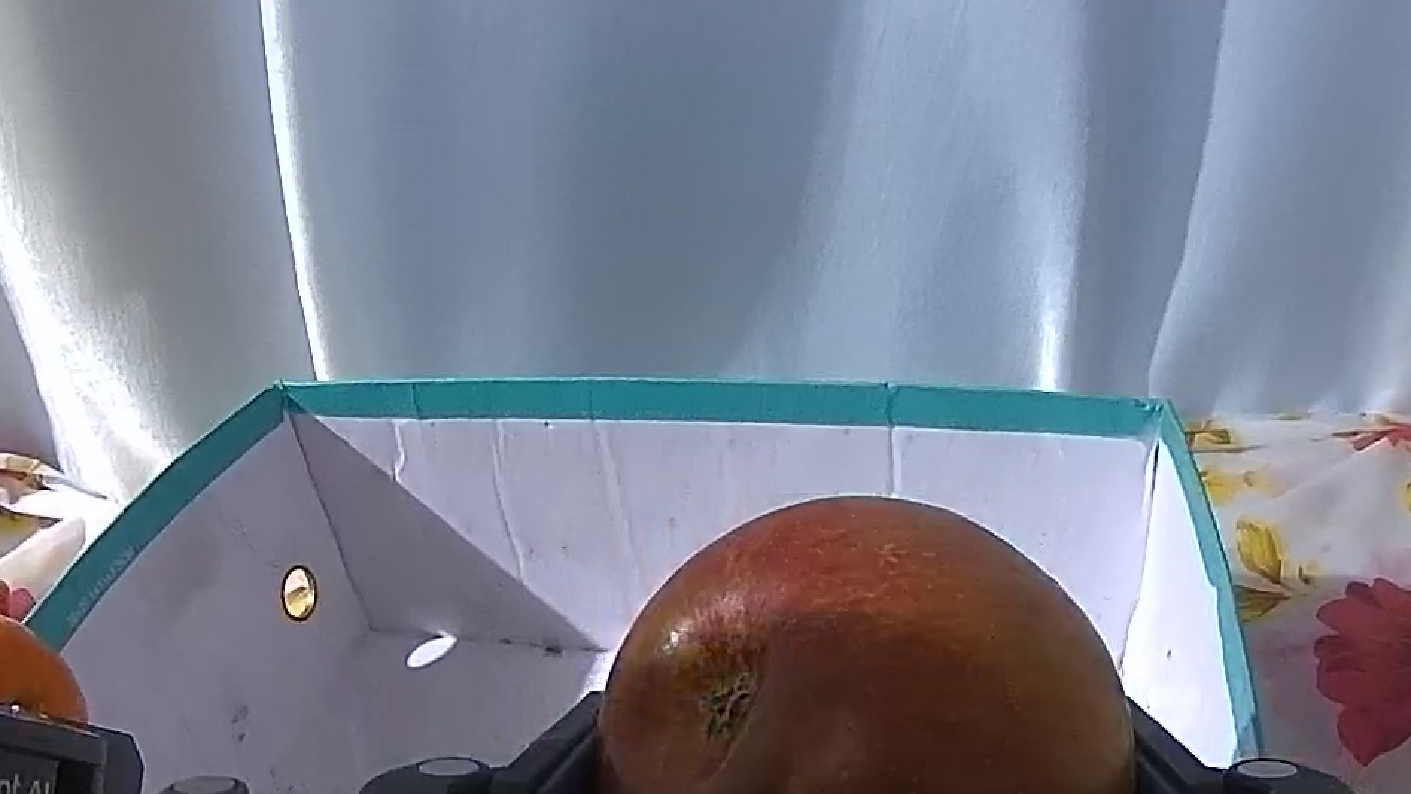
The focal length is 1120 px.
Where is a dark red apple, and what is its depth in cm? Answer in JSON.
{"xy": [863, 763], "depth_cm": 9.4}
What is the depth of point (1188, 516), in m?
0.27
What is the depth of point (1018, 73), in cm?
38.1
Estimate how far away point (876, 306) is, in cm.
43.8
